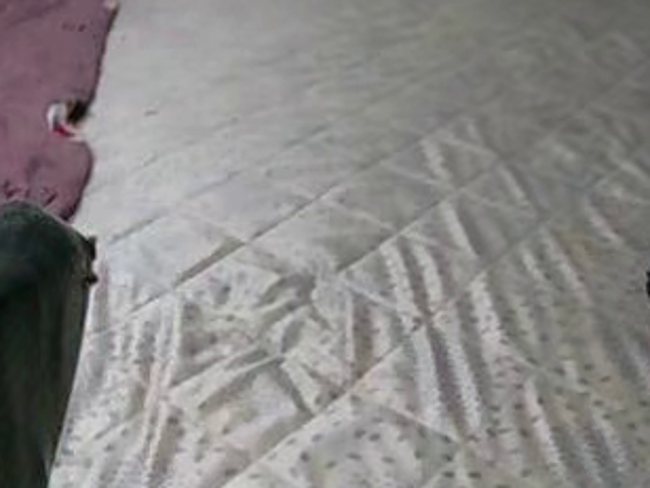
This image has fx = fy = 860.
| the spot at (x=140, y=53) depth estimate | 45.7in |
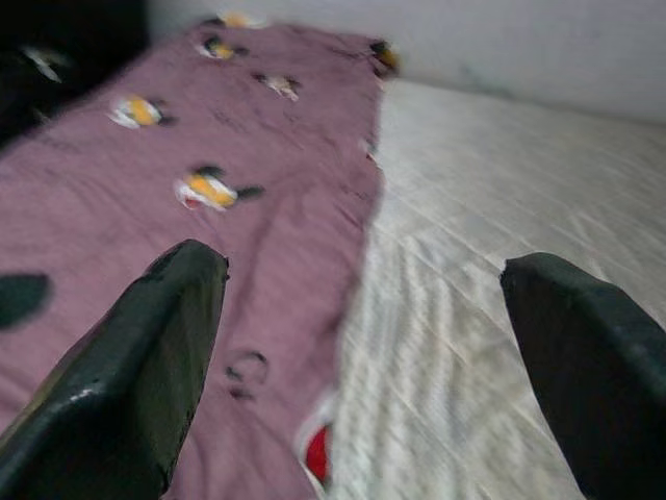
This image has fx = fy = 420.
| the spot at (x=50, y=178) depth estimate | 26.1in |
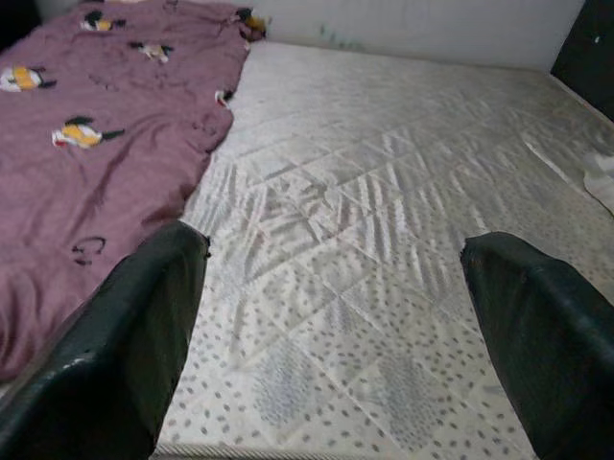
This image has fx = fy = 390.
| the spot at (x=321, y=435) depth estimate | 16.4in |
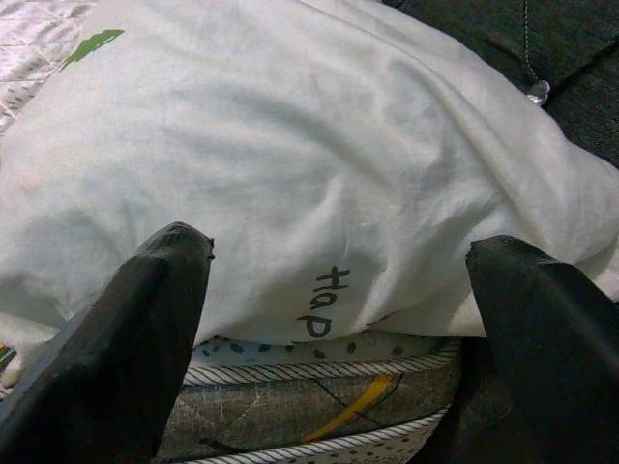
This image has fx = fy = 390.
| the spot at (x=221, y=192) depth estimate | 7.6in |
